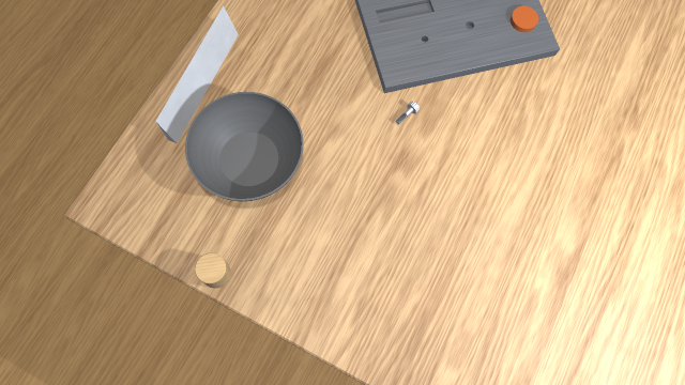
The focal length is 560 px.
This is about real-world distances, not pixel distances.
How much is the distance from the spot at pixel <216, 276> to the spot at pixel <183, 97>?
0.204 m
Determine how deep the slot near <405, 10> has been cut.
0.007 m
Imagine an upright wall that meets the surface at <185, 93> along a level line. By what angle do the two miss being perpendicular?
78 deg
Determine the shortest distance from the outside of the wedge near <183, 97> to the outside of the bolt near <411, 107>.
0.217 m
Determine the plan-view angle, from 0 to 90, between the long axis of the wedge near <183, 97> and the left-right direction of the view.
67 deg
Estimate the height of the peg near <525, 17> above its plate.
0.008 m
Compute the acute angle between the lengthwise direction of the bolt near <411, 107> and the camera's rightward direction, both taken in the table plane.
45 deg
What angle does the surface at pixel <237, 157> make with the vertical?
90 deg
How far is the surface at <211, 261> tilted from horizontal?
0 deg
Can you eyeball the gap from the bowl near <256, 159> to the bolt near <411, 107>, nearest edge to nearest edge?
0.115 m
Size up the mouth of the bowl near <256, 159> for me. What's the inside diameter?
0.120 m
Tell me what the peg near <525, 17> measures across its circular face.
0.032 m
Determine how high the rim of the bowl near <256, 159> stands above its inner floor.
0.041 m
